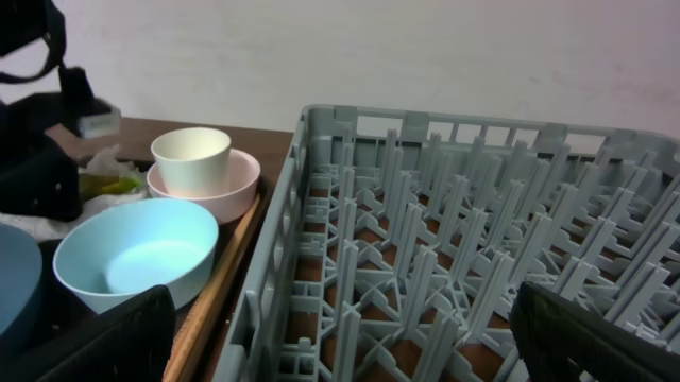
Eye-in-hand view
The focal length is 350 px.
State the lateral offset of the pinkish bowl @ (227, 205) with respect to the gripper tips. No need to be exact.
left 11 cm

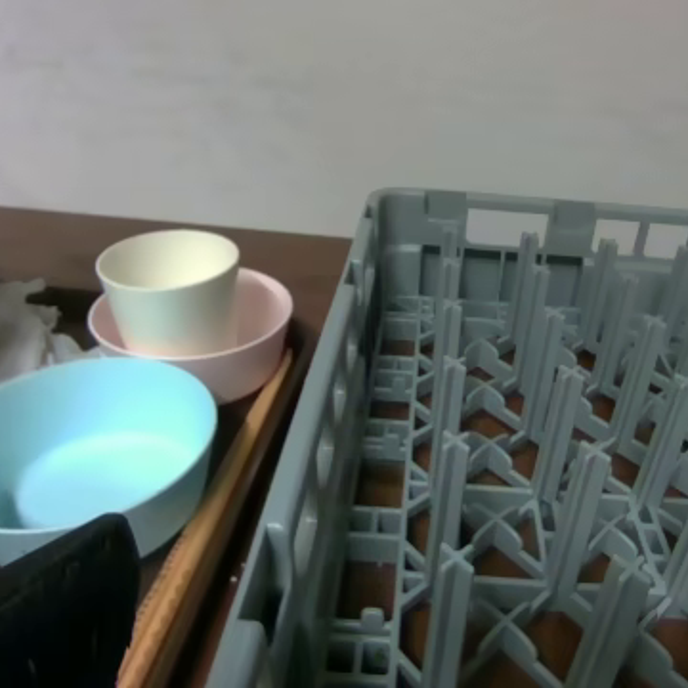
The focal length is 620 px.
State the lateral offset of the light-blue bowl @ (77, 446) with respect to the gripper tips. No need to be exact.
left 19 cm

